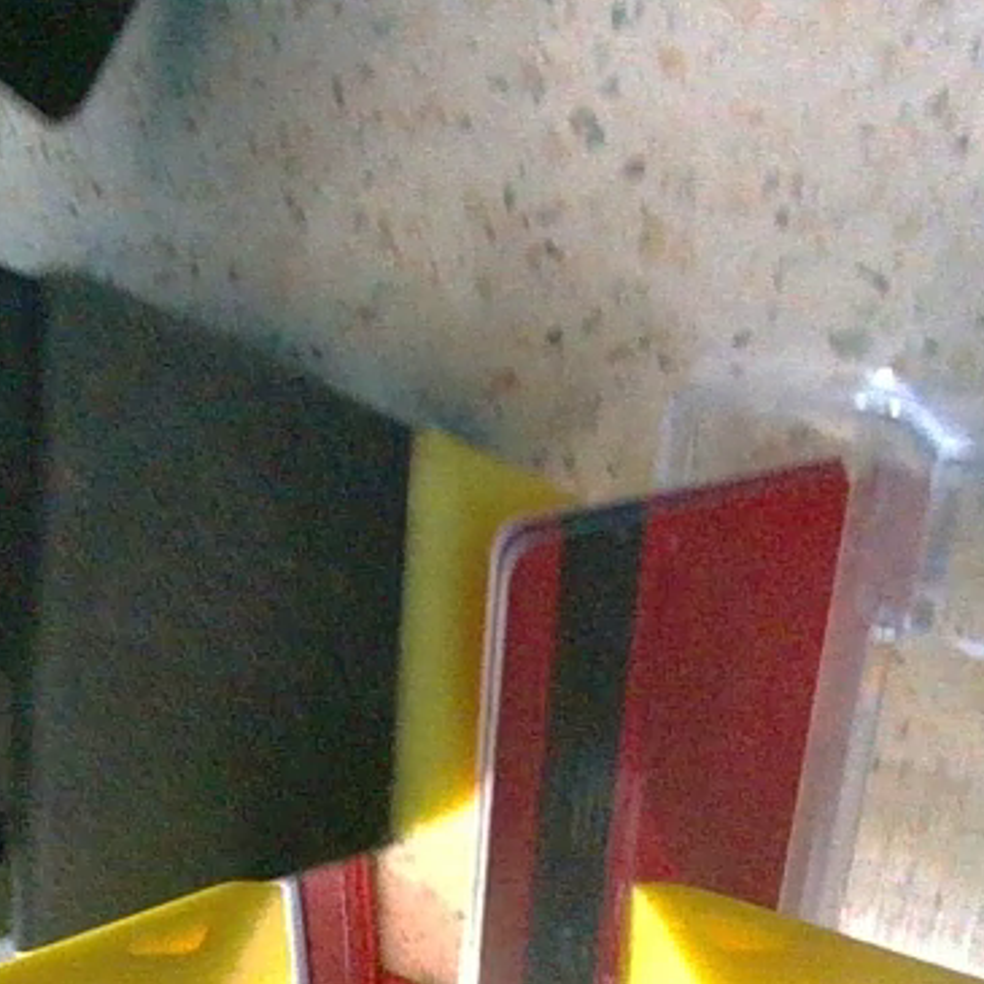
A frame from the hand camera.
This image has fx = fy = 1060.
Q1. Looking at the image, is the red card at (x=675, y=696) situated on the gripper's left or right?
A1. Right

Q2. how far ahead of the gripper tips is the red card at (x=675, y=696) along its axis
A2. Around 1.2 centimeters

